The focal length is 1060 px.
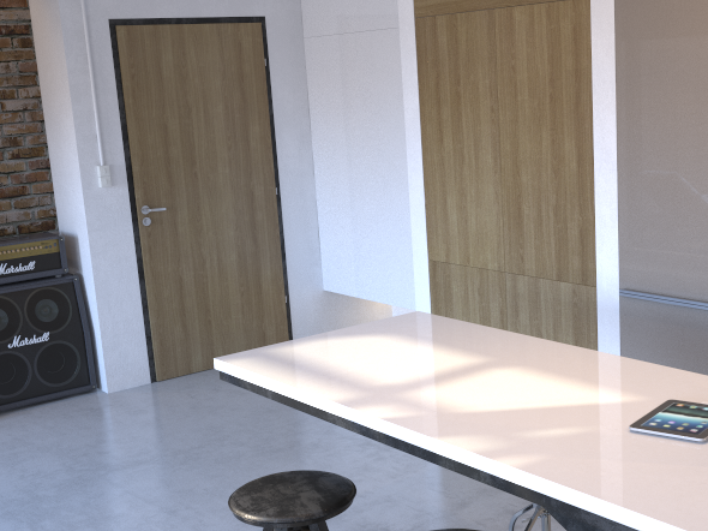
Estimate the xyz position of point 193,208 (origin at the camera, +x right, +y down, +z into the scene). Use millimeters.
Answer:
(-964, -342, 6533)

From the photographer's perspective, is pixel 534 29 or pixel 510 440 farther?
pixel 534 29

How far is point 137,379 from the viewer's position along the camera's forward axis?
254 inches

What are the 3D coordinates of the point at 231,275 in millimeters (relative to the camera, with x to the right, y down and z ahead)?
(-765, 66, 6726)

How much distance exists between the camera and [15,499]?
4.79m

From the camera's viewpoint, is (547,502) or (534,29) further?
(534,29)

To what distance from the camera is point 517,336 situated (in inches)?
132

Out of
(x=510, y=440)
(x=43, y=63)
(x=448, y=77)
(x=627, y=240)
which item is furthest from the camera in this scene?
(x=43, y=63)

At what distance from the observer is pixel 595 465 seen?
223 cm

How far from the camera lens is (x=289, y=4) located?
267 inches

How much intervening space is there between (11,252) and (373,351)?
3.45 meters

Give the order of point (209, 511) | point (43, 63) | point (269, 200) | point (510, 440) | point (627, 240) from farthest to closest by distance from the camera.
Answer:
1. point (269, 200)
2. point (43, 63)
3. point (209, 511)
4. point (627, 240)
5. point (510, 440)

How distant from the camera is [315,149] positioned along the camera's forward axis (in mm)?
6956

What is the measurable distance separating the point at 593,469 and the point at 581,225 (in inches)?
90.3

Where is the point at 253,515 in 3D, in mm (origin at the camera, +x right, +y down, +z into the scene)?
(-265, 665, 2827)

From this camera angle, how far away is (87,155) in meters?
6.14

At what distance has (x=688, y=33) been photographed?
380cm

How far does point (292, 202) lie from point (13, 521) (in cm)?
301

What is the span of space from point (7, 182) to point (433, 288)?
8.89 ft

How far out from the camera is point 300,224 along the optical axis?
6.99 m

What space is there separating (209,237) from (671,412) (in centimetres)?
447

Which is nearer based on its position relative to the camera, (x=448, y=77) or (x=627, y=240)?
(x=627, y=240)

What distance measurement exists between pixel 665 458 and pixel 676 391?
1.59 feet
